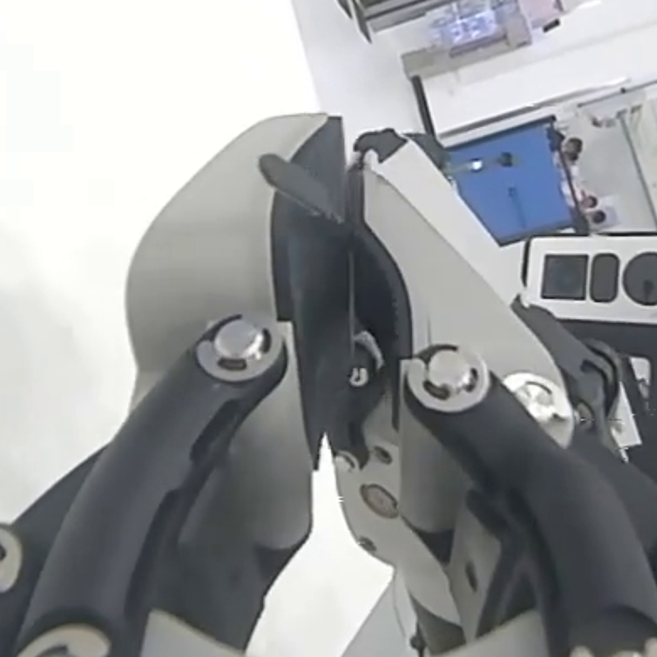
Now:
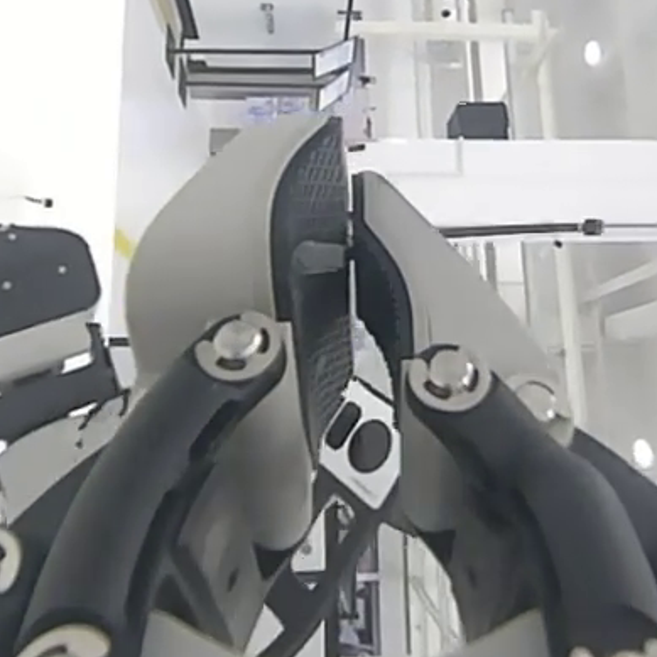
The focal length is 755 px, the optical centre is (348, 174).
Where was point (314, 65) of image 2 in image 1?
out of view
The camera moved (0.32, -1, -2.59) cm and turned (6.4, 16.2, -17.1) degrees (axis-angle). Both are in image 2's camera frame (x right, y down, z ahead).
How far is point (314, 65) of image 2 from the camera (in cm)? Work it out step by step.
Same point in image 1: out of view, so can't triangulate
Depth by eye ≈ 427.5 cm
